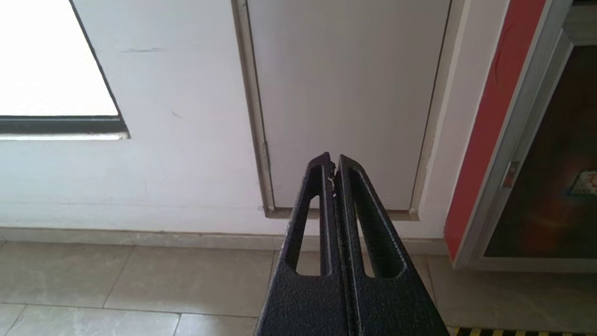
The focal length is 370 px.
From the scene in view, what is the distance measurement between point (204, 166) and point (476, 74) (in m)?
0.877

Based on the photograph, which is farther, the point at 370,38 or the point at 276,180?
the point at 276,180

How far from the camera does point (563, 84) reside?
0.779 metres

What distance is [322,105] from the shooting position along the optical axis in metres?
1.106

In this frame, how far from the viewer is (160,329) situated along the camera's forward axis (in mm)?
1274

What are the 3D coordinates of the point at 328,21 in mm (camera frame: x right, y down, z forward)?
(76, -374, 953)

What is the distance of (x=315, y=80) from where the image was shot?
1058 millimetres

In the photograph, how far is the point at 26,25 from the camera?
1.086 m

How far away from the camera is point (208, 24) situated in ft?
3.127

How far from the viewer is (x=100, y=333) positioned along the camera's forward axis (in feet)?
4.210

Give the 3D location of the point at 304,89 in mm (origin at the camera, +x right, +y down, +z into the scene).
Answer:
(15, -228, 1079)

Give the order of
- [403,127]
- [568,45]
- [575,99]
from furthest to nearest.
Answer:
1. [403,127]
2. [575,99]
3. [568,45]

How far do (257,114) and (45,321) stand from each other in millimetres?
1116

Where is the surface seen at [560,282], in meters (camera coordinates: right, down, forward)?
(0.940, 0.413, 1.295)

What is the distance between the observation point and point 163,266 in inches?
58.09

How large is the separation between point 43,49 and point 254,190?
778mm

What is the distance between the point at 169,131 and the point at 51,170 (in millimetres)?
535

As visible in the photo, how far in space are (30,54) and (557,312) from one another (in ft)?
6.221

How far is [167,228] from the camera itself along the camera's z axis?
150.1 centimetres

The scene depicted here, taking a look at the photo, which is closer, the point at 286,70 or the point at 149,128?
the point at 286,70

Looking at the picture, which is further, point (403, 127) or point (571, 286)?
point (571, 286)

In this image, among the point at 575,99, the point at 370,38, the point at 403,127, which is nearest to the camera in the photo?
the point at 575,99

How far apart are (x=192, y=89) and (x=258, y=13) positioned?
11.38 inches
